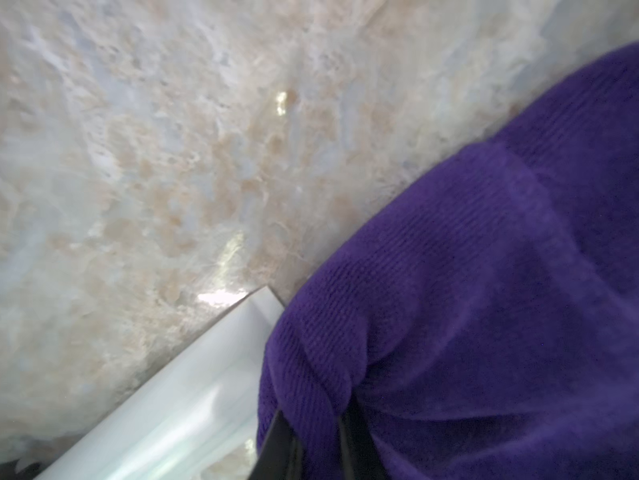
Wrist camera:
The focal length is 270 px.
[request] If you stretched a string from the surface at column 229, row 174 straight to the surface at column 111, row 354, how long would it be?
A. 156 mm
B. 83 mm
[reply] B
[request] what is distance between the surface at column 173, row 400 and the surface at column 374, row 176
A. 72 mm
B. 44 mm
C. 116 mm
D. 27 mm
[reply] C
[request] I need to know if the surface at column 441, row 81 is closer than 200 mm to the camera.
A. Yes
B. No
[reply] A
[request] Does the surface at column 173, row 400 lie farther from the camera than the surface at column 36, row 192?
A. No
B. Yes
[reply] B
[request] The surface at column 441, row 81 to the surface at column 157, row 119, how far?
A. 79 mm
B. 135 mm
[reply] A
